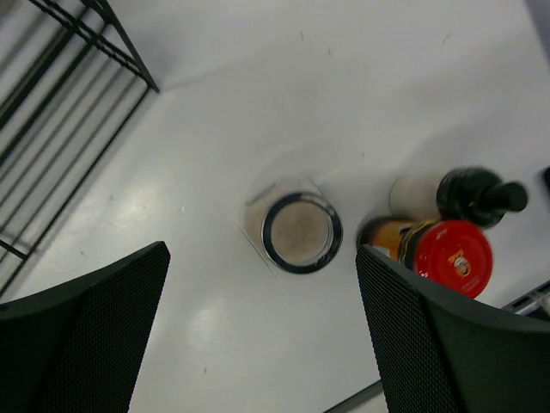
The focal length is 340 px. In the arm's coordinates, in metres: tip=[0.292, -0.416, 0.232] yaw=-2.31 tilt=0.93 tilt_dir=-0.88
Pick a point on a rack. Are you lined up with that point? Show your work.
Rack: at (73, 88)
Where the gripper would land if it went straight down: (232, 230)
Error right in the picture ≈ -0.163 m
Error up in the picture ≈ 0.141 m
Picture right, in the arm's axes = (cos(yaw), sin(yaw)) = (cos(-2.31), sin(-2.31)) = (-0.674, -0.739)
Picture up, in the arm's axes = (-sin(yaw), cos(yaw)) = (0.739, -0.674)
Move = error right × picture right + error up × picture up = -0.163 × (-0.674, -0.739) + 0.141 × (0.739, -0.674) = (0.214, 0.025) m
Goal = tip + move = (0.292, -0.416) + (0.214, 0.025) = (0.506, -0.391) m
Distance to move = √(0.214² + 0.025²) = 0.215 m
Lined up (within 0.02 m)? 0.215 ≥ 0.02, so no
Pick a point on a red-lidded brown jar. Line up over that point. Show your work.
Red-lidded brown jar: at (449, 253)
Where the gripper would land if it went straight down: (232, 230)
Error right in the picture ≈ 0.155 m
Error up in the picture ≈ -0.010 m
Picture right, in the arm's axes = (cos(yaw), sin(yaw)) = (cos(-2.31), sin(-2.31)) = (-0.674, -0.739)
Picture up, in the arm's axes = (-sin(yaw), cos(yaw)) = (0.739, -0.674)
Move = error right × picture right + error up × picture up = 0.155 × (-0.674, -0.739) + (-0.010) × (0.739, -0.674) = (-0.112, -0.108) m
Goal = tip + move = (0.292, -0.416) + (-0.112, -0.108) = (0.180, -0.524) m
Distance to move = √((-0.112)² + (-0.108)²) = 0.156 m
Lined up to begin with (within 0.02 m)? 0.156 ≥ 0.02, so no
